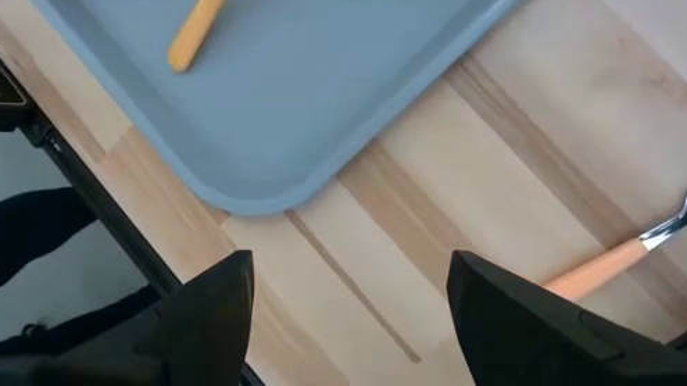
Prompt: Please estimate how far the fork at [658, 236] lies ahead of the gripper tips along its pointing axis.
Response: 12.8 cm.

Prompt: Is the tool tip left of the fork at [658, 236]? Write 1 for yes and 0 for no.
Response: 1

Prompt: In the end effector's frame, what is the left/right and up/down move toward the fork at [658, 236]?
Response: Right 18.0 cm and down 5.3 cm.

